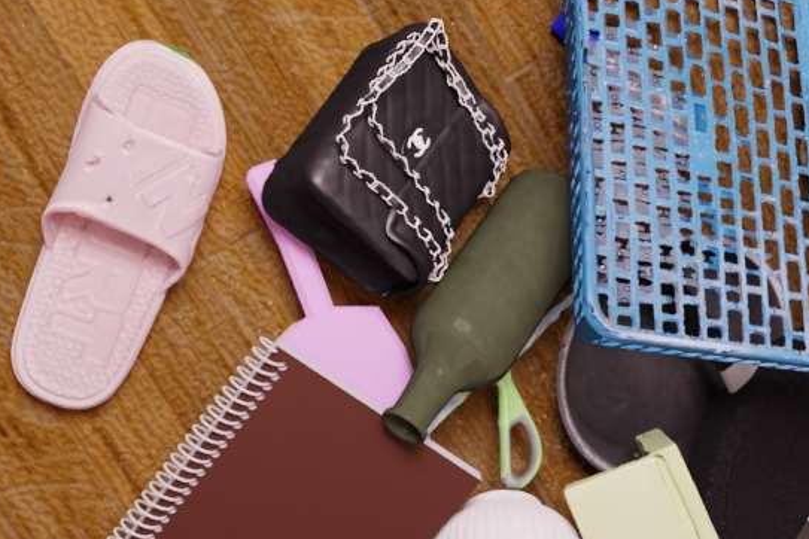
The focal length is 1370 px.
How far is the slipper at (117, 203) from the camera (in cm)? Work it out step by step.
Opposite edges: (180, 52), (54, 407)
Actual size parallel to the image plane ≈ 23.6 cm
Size in pixels = √((180 - 54)² + (407 - 52)²) = 377 px
Depth = focal length · actual size / size in pixels = 1370 · 23.6 / 377 = 85.8 cm
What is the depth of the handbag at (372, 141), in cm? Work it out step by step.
Opposite edges: (443, 21), (283, 226)
Actual size parallel to the image plane ≈ 16.5 cm
Size in pixels = √((443 - 283)² + (226 - 21)²) = 260 px
Depth = focal length · actual size / size in pixels = 1370 · 16.5 / 260 = 86.9 cm
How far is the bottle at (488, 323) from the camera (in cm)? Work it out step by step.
Opposite edges: (568, 187), (395, 438)
Actual size parallel to the image plane ≈ 19.9 cm
Size in pixels = √((568 - 395)² + (438 - 187)²) = 305 px
Depth = focal length · actual size / size in pixels = 1370 · 19.9 / 305 = 89.4 cm
